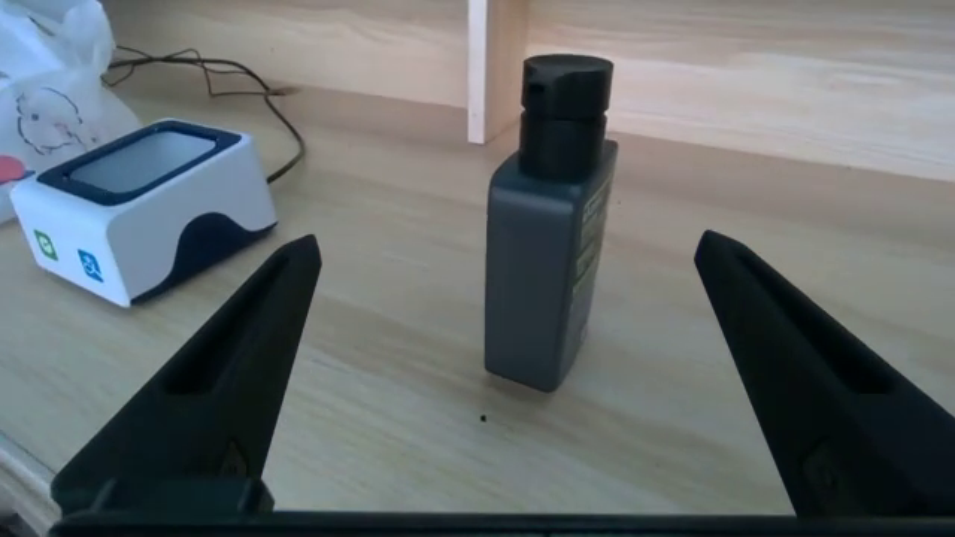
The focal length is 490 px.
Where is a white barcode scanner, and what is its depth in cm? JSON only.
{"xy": [132, 205], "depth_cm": 24.0}
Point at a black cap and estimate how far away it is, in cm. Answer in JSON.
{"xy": [566, 112], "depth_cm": 15.4}
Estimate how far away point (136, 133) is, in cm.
30.8
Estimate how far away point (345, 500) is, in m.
0.173
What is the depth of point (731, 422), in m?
0.199
